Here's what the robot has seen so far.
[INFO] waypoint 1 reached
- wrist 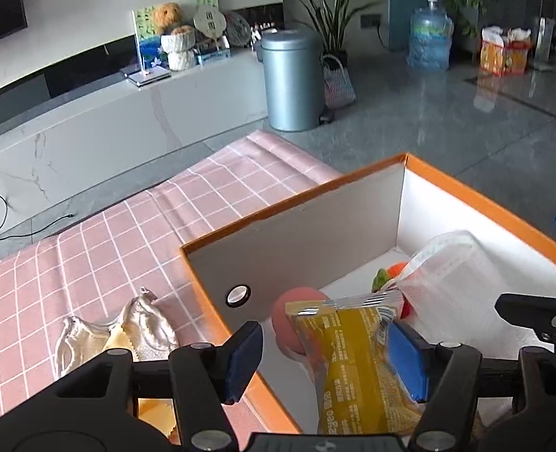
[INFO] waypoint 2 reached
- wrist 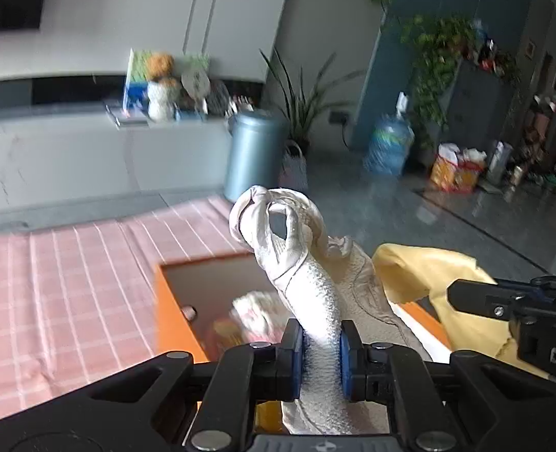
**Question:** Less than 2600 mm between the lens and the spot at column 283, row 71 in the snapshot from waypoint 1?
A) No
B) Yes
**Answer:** B) Yes

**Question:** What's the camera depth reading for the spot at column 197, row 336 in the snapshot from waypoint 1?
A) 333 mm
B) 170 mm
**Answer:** A) 333 mm

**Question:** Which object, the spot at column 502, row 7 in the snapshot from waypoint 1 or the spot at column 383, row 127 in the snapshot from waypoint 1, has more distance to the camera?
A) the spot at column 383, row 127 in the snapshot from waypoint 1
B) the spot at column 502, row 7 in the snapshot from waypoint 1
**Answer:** B) the spot at column 502, row 7 in the snapshot from waypoint 1

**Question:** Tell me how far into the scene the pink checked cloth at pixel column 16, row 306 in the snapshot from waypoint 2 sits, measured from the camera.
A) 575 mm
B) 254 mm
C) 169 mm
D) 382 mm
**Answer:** D) 382 mm

